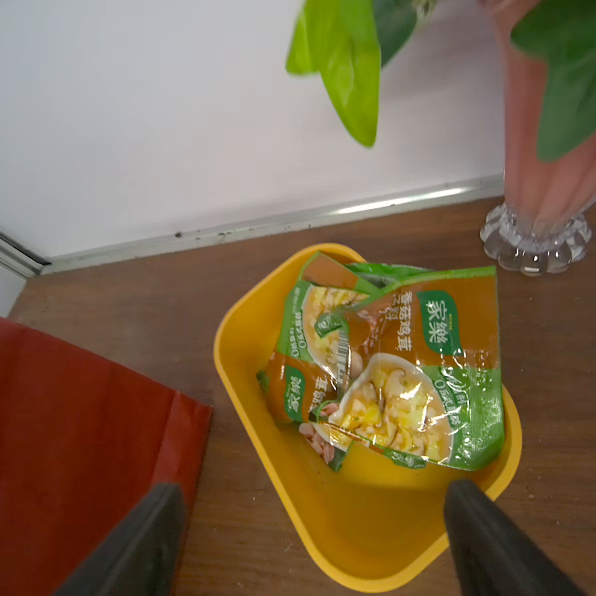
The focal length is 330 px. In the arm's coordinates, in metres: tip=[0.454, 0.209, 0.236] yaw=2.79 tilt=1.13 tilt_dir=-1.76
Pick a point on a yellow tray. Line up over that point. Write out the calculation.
Yellow tray: at (365, 512)
Where the gripper would land: (383, 538)
Error right in the image ≈ -0.011 m
Error up in the image ≈ 0.016 m
Image right, in the arm's axes = (cos(yaw), sin(yaw)) = (cos(2.79), sin(2.79)) = (-0.939, 0.344)
Image up, in the arm's axes = (-sin(yaw), cos(yaw)) = (-0.344, -0.939)
Move = error right · image right + error up · image up = -0.011 · (-0.939, 0.344) + 0.016 · (-0.344, -0.939) = (0.005, -0.019) m
New position = tip + move = (0.454, 0.209) + (0.005, -0.019) = (0.459, 0.190) m
Length of the move = √(0.005² + (-0.019)²) = 0.01965 m
Lined up before moving (within 0.02 m)? 0.01965 < 0.02, so yes
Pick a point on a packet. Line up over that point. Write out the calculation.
Packet: at (418, 406)
Where the gripper would land: (383, 538)
Error right in the image ≈ 0.042 m
Error up in the image ≈ 0.069 m
Image right, in the arm's axes = (cos(yaw), sin(yaw)) = (cos(2.79), sin(2.79)) = (-0.939, 0.344)
Image up, in the arm's axes = (-sin(yaw), cos(yaw)) = (-0.344, -0.939)
Move = error right · image right + error up · image up = 0.042 · (-0.939, 0.344) + 0.069 · (-0.344, -0.939) = (-0.063, -0.050) m
New position = tip + move = (0.454, 0.209) + (-0.063, -0.050) = (0.391, 0.159) m
Length of the move = √((-0.063)² + (-0.050)²) = 0.080 m
Lined up before moving (within 0.02 m)? 0.080 ≥ 0.02, so no
